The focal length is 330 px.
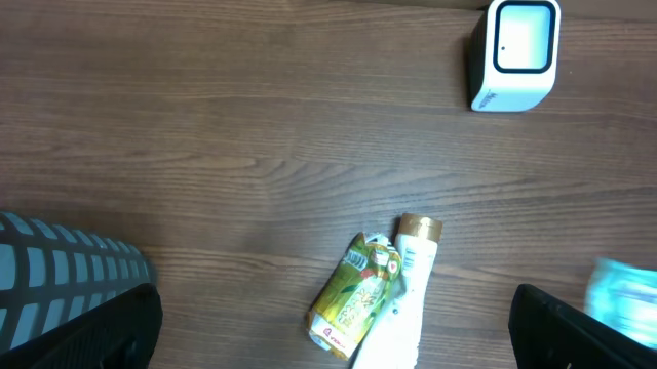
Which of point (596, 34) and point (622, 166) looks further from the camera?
point (596, 34)

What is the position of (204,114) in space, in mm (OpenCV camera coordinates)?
(-172, -98, 453)

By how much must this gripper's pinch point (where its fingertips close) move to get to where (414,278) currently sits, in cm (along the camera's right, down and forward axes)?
(9.2, 6.8, 26.9)

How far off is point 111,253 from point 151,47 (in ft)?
1.014

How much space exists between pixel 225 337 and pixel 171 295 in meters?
0.083

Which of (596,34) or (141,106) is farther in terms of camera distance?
(596,34)

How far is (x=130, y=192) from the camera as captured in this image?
42.9 cm

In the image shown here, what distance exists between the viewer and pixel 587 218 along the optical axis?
430 millimetres

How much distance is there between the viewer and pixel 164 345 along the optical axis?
391 millimetres

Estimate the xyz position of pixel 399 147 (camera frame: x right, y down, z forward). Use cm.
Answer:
(9.3, -5.2, 44.7)

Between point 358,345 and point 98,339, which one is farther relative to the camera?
point 358,345

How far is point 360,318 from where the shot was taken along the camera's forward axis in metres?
0.358

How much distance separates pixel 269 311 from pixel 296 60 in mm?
337

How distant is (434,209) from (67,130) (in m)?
0.502

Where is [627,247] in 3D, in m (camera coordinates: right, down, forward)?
(0.381, 0.079, 0.422)

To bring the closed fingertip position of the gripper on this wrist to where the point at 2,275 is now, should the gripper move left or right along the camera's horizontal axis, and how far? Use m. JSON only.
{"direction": "left", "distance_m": 0.187}

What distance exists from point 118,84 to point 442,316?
1.736 ft

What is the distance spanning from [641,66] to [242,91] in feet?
1.880

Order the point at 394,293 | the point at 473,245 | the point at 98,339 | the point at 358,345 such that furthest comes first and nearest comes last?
1. the point at 473,245
2. the point at 358,345
3. the point at 394,293
4. the point at 98,339

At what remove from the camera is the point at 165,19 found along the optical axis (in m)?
0.484

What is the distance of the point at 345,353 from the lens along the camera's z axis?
0.356 meters

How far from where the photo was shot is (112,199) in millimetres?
427

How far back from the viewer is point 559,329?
0.231 feet

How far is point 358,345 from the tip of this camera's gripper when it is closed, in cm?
33.7

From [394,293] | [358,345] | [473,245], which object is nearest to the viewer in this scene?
[394,293]

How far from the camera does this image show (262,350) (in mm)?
392

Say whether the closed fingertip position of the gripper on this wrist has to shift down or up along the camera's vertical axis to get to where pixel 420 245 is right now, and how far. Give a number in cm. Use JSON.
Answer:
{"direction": "down", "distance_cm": 3.3}
